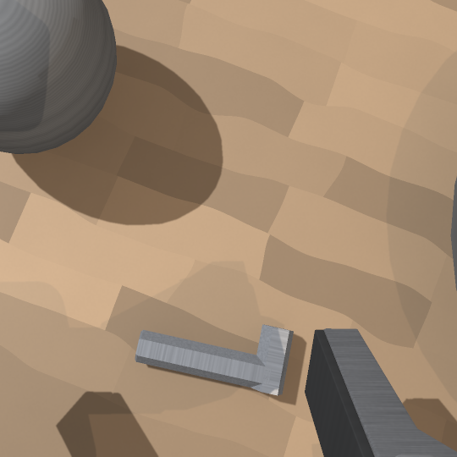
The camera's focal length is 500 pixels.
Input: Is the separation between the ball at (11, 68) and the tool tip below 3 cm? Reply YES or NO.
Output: NO
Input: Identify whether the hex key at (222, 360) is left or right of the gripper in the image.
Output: The answer is right.
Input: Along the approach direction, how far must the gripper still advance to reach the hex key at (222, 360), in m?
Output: 0.023 m or so.
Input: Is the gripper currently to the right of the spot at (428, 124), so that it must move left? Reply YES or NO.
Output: NO
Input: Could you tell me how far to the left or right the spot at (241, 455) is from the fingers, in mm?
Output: 31 mm right, roughly.
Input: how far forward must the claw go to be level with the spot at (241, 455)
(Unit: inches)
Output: The spot at (241, 455) is 0.5 in ahead.
